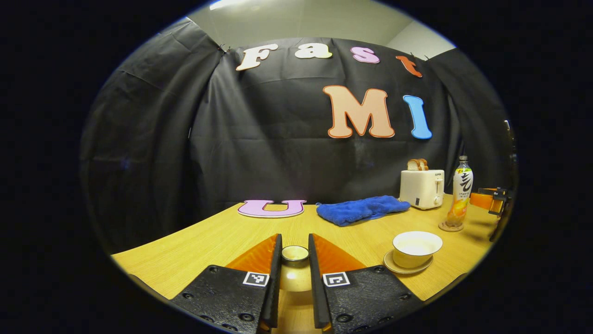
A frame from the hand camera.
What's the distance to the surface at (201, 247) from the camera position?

23.3 centimetres

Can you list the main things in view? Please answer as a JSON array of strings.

["table", "black curtain", "decorative letters", "blue towel", "toaster", "bread", "bottle", "white bowl", "gripper"]

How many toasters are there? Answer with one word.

One

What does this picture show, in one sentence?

A robot gripper reaches over a wooden table holding a blue towel, a toaster with bread, a bottle and a white bowl, in front of a black curtain decorated with colorful letters.

